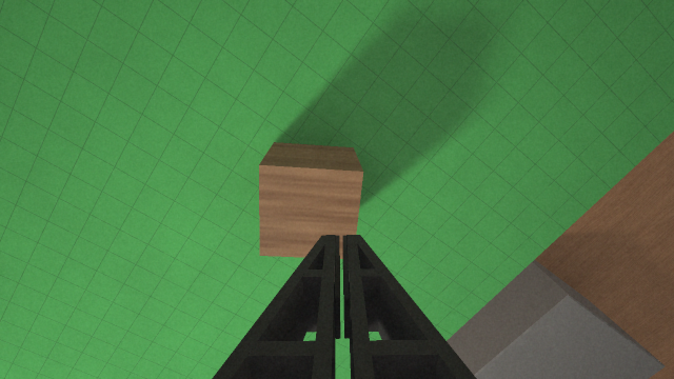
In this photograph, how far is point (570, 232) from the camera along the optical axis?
1.11 metres

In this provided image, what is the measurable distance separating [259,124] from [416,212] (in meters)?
0.12

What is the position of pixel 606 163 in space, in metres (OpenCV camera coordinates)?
(0.181, -0.017, 0.208)

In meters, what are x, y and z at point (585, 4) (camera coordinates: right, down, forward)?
(0.138, -0.103, 0.173)

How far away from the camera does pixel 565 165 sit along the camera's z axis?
207 mm

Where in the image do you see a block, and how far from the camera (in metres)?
(306, 197), 0.153 metres

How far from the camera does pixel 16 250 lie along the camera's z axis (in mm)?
210

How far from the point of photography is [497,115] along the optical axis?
0.19 meters

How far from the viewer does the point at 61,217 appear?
7.99 inches

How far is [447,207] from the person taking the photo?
0.703 feet

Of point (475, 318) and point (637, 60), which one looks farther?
point (475, 318)

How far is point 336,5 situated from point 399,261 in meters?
0.17

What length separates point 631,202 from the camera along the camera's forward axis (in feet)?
3.53

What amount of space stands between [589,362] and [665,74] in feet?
3.54

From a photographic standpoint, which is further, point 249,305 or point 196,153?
point 249,305

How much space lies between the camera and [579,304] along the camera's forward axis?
0.83 meters

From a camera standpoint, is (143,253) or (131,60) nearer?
(131,60)

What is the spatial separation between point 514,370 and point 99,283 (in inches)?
42.55
